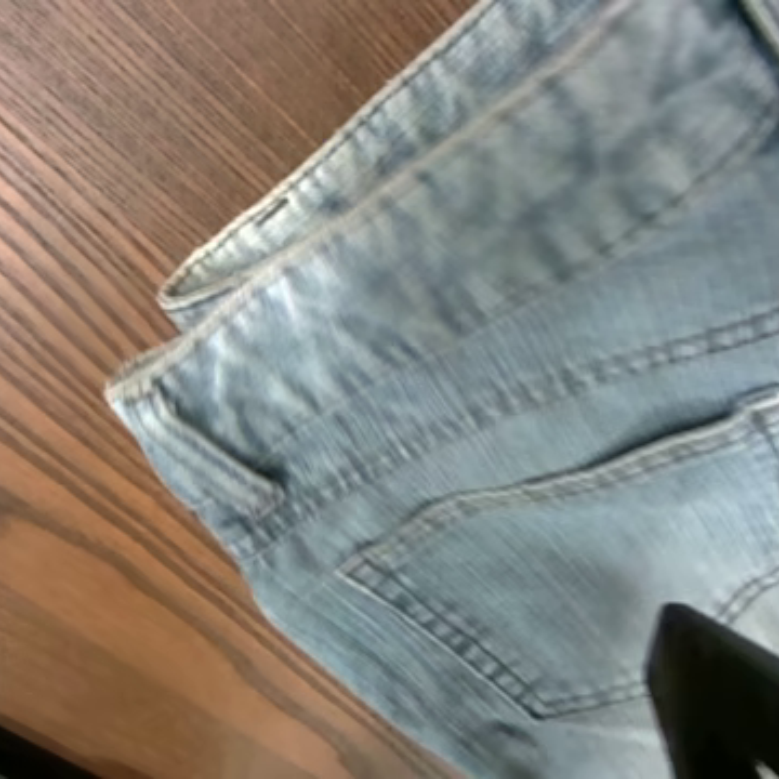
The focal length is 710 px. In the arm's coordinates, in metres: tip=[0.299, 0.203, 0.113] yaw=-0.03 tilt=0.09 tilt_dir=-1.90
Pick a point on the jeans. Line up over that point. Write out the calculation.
Jeans: at (578, 379)
Spot straight below the gripper: (334, 290)
Offset right in the picture ~ 0.075 m
Offset up in the picture ~ -0.029 m
Picture right, in the arm's axes = (cos(yaw), sin(yaw)) = (cos(-0.03), sin(-0.03)) = (1.000, -0.030)
Picture up, in the arm's axes = (-sin(yaw), cos(yaw)) = (0.030, 1.000)
Move = offset right * picture right + offset up * picture up = 0.075 * (1.000, -0.030) + (-0.029) * (0.030, 1.000) = (0.074, -0.031) m
Goal = tip + move = (0.299, 0.203) + (0.074, -0.031) = (0.373, 0.172) m
Distance to move = sqrt(0.074**2 + (-0.031)**2) = 0.080 m
Lined up already (within 0.02 m)? 0.080 >= 0.02, so no
